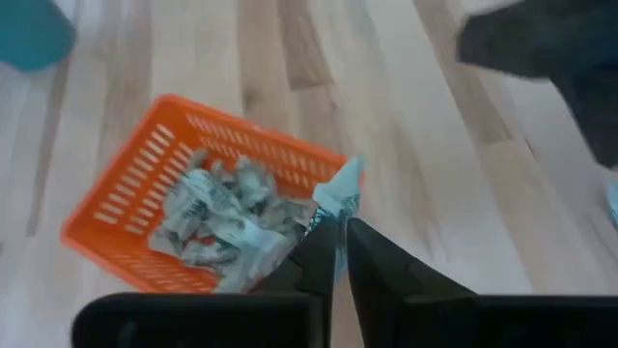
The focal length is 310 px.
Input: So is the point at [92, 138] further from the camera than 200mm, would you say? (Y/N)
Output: Y
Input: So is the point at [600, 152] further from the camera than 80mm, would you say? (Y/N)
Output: Y
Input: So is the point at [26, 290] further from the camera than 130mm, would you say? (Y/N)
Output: Y
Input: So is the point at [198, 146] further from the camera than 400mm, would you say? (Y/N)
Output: N
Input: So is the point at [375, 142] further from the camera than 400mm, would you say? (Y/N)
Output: N
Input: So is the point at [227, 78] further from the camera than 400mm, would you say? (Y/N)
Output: N
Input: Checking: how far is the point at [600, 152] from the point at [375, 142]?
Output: 133mm
